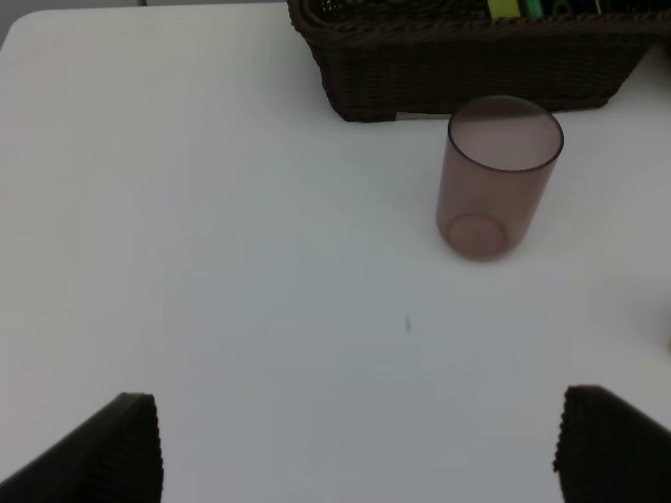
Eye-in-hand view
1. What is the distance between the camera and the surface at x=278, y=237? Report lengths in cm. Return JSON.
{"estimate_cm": 46.9}
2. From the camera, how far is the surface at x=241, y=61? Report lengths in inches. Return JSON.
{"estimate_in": 24.0}
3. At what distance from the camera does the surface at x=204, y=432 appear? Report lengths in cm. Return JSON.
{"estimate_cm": 37.4}
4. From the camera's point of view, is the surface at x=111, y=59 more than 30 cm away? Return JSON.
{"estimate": true}
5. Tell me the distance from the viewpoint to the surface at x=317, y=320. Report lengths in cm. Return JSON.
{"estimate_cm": 42.2}
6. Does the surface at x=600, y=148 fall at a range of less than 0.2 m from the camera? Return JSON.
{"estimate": false}
